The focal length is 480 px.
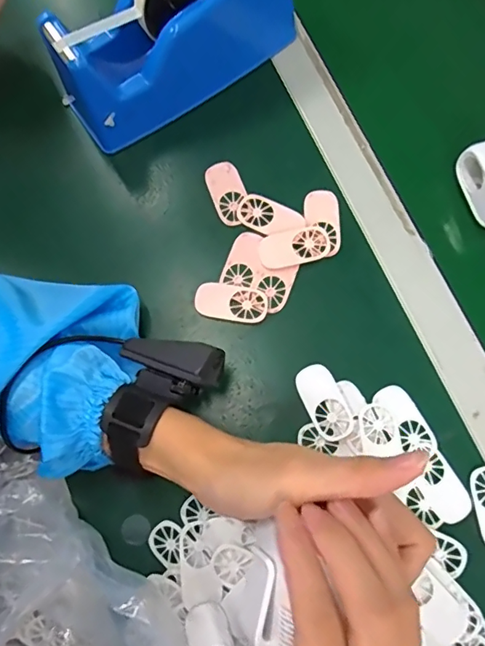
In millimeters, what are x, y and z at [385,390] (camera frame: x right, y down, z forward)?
(110, 52, 370)

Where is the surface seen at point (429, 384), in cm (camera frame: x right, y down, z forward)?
(14.4, 4.8, 36.9)

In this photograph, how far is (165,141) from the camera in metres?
0.43

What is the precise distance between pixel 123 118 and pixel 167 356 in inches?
8.21

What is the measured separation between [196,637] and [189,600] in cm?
2.2

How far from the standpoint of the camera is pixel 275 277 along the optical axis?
0.39 meters

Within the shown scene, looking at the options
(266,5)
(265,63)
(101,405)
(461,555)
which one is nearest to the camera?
(101,405)

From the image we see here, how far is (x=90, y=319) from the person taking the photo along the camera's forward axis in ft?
1.16

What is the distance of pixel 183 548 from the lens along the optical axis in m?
0.34

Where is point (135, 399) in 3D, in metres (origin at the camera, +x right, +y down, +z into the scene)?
(-0.066, 0.047, 0.295)

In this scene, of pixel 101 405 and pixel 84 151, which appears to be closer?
pixel 101 405

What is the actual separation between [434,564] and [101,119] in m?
0.42

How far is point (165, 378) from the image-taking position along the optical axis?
31.7cm

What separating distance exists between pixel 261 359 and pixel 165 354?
0.290ft

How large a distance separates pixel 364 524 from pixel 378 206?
0.883 ft

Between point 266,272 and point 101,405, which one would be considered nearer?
point 101,405

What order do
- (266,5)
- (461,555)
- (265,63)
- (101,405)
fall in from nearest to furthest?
(101,405) < (461,555) < (266,5) < (265,63)

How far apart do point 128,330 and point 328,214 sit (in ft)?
0.62

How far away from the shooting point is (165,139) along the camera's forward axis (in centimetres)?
42.9

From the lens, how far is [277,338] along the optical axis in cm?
38.2

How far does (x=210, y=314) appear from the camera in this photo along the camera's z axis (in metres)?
0.38

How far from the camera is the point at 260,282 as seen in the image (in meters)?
0.39

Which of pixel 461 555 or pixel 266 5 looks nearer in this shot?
pixel 461 555
